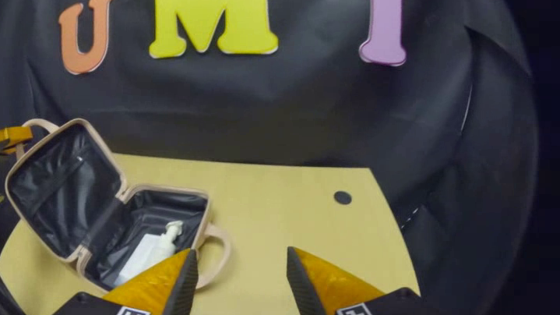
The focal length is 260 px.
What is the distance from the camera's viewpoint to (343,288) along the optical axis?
101 millimetres

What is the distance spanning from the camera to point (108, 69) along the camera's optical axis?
56.8 centimetres

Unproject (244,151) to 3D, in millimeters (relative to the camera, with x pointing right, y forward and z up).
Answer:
(-107, 789, 22)

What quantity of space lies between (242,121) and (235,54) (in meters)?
0.219

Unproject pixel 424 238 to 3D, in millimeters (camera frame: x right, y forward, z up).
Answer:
(687, 998, -410)

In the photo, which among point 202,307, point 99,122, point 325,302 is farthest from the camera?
point 99,122

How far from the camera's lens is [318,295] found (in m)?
0.096

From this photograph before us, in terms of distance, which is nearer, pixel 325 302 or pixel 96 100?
pixel 325 302

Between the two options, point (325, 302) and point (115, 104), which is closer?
point (325, 302)

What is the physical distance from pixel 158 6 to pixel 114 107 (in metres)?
0.362

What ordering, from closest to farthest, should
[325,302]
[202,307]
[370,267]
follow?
[325,302] → [202,307] → [370,267]

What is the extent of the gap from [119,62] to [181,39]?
19.6cm

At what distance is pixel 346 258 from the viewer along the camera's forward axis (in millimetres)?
502

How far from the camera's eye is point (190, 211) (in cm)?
53.8

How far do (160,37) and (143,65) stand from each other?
10.6 cm

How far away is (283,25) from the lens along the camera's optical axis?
0.581 meters

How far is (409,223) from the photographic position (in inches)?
41.49

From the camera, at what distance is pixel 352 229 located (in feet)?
1.919

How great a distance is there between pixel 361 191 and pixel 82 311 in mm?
746

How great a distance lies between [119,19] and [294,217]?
76.2 cm

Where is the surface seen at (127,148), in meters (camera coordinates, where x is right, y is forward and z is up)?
(-0.486, 0.719, 0.037)

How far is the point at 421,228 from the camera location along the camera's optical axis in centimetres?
102.0
